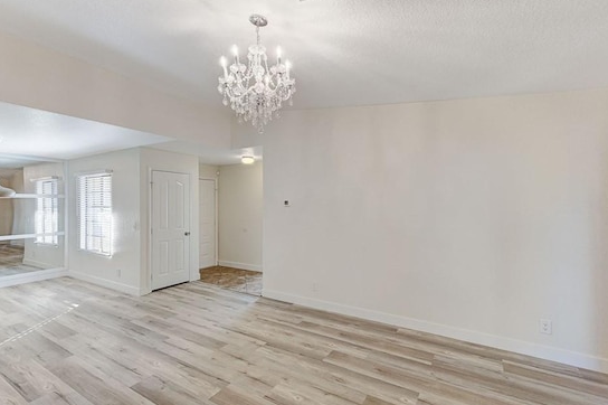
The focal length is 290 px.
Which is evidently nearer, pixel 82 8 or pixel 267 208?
pixel 82 8

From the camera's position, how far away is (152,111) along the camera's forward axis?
3672 millimetres

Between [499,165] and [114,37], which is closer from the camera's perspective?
[114,37]

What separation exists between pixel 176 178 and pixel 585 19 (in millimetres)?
5469

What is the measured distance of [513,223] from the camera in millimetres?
3076

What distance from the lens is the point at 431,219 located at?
346 cm

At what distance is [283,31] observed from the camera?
2.29 metres

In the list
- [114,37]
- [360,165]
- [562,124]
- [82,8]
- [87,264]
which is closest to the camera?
[82,8]

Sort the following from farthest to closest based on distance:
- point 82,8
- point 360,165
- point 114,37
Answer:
1. point 360,165
2. point 114,37
3. point 82,8

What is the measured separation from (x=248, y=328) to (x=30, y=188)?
19.5ft

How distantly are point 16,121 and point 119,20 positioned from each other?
6.76 feet

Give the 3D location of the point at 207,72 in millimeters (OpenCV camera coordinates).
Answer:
(-1025, -1370, 3061)

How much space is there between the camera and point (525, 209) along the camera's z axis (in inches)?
119

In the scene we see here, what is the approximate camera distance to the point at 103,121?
317 centimetres

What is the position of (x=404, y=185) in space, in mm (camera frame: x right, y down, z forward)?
(1254, -211, 3612)

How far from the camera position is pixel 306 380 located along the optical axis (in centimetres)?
245

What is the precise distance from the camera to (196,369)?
258cm

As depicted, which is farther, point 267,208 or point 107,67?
point 267,208

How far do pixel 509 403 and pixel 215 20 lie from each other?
371 centimetres

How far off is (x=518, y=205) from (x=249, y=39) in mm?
3123

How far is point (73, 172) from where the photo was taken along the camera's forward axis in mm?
5897

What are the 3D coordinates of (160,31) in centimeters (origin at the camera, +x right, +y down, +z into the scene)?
(-115, -135, 231)

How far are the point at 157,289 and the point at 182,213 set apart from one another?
4.69 ft
